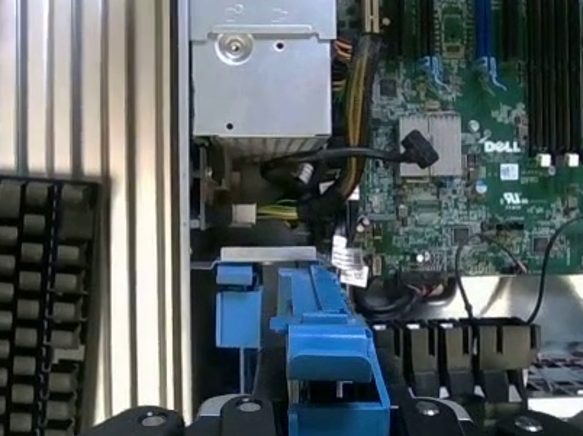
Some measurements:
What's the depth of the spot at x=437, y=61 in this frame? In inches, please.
I'd estimate 15.5 inches.
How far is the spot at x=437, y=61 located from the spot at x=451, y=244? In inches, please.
5.1 inches
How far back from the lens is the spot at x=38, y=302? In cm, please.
Depth: 38.3 centimeters.
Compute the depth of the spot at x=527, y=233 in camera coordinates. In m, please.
Approximately 0.418 meters.
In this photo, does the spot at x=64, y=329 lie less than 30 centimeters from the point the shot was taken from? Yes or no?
No
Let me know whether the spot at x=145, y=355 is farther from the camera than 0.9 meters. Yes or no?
No
